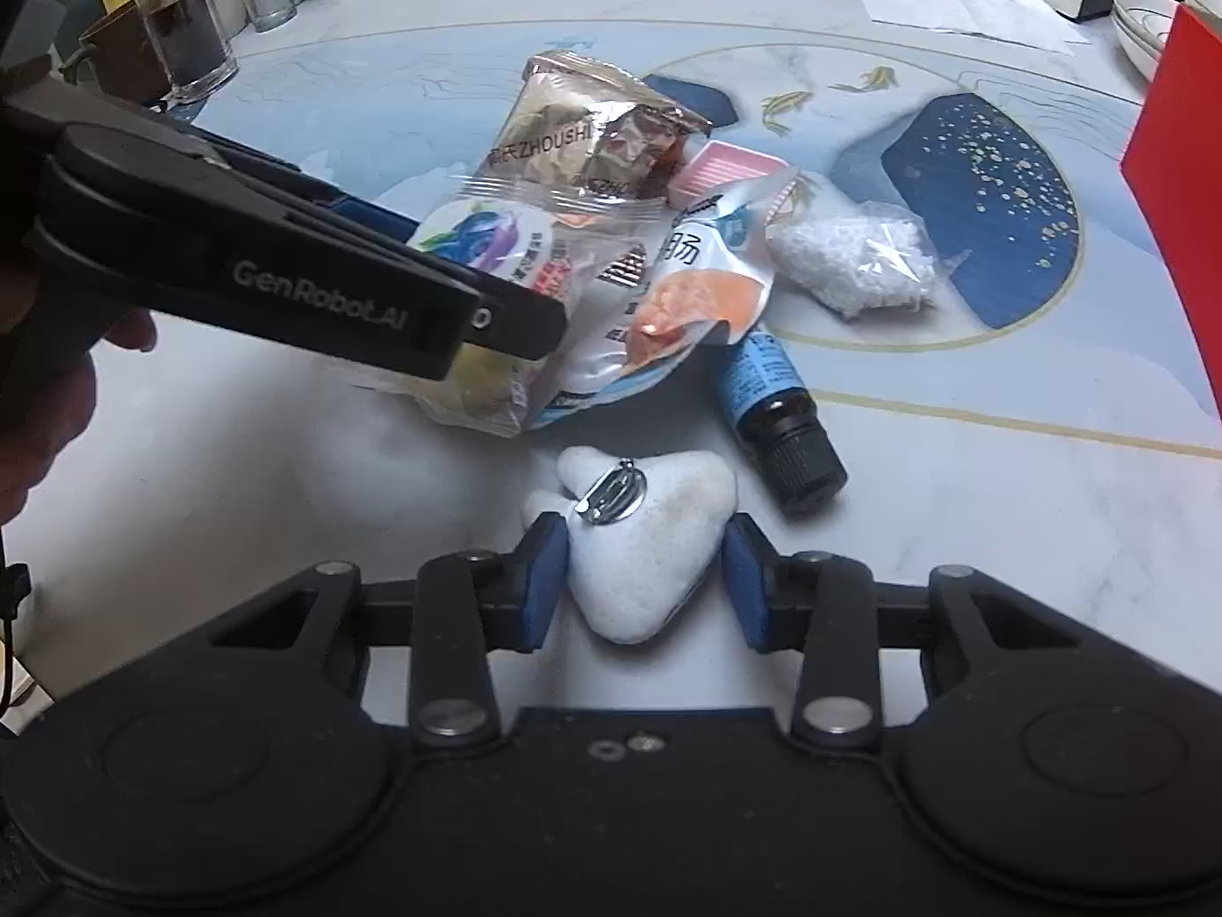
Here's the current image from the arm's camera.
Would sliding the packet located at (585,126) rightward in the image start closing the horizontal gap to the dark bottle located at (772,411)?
yes
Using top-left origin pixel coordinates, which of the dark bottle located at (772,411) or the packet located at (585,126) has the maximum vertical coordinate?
the dark bottle
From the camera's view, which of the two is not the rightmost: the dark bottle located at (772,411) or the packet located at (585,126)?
the packet
